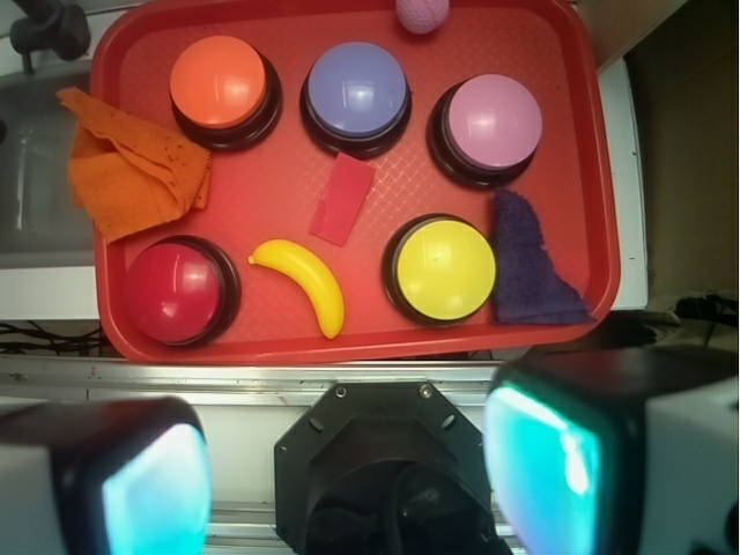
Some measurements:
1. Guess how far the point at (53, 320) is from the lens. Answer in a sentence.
The point at (53, 320) sits about 11.7 in away.
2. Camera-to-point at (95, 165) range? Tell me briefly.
10.3 in.
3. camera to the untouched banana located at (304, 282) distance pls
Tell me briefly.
Maybe 11.0 in.
